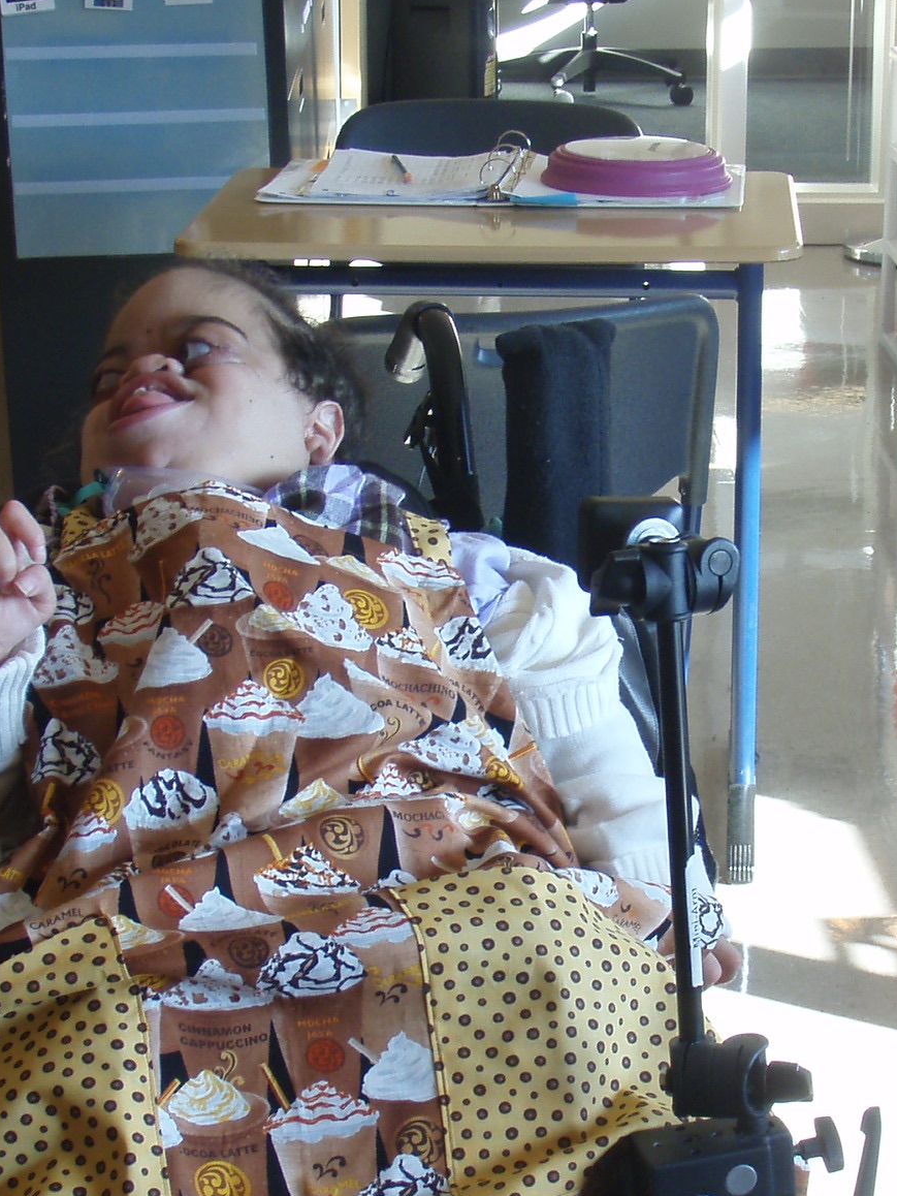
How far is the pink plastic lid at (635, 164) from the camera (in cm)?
286.1
